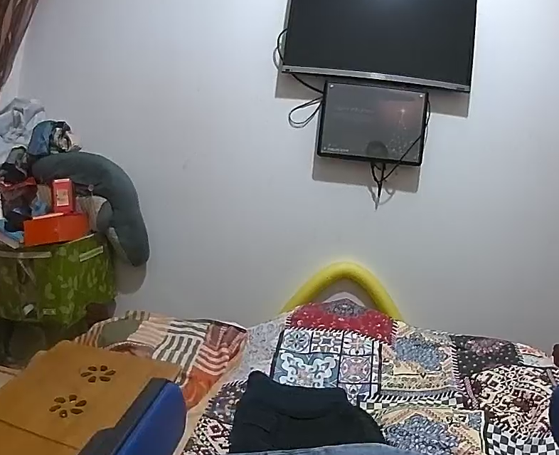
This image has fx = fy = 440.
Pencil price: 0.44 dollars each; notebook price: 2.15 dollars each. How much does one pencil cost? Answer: 0.44 dollars
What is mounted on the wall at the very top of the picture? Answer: It is a flat-screen television.
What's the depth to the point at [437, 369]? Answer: The point at [437, 369] sits about 84 centimetres away.
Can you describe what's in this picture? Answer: Dark clothing lies on colourful patterned fabric in front of a pale wall with two screens, with a cluttered pile of belongings on the left.
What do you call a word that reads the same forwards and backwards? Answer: A palindrome
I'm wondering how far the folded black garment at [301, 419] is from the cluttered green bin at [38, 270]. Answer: roughly 119 centimetres
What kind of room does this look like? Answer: A bedroom
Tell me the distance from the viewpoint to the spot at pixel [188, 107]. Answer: Around 173 centimetres.
